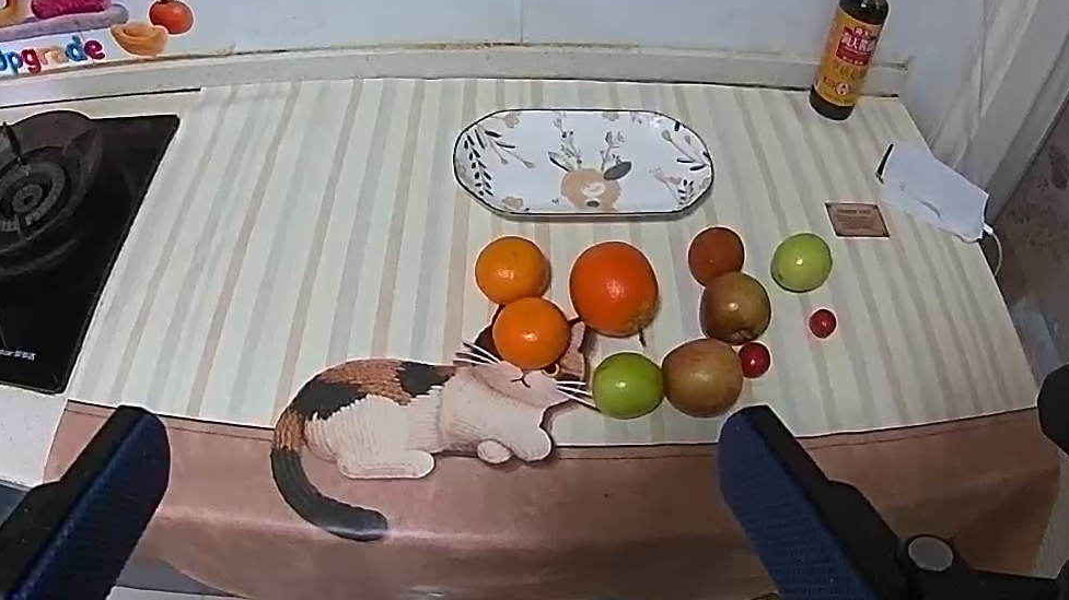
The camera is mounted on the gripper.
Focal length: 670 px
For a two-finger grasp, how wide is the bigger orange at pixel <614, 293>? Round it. around 0.07m
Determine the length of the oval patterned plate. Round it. around 0.28m
